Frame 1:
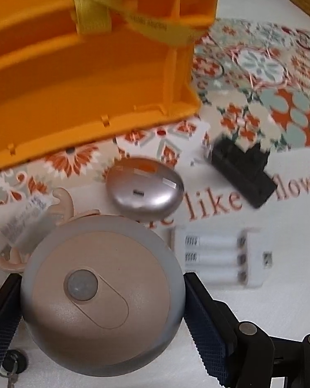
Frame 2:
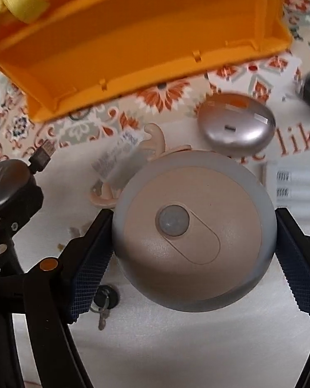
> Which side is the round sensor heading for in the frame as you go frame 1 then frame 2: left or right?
right
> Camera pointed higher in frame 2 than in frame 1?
no
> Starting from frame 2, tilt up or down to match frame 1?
up
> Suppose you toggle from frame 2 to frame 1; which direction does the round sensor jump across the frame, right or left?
left
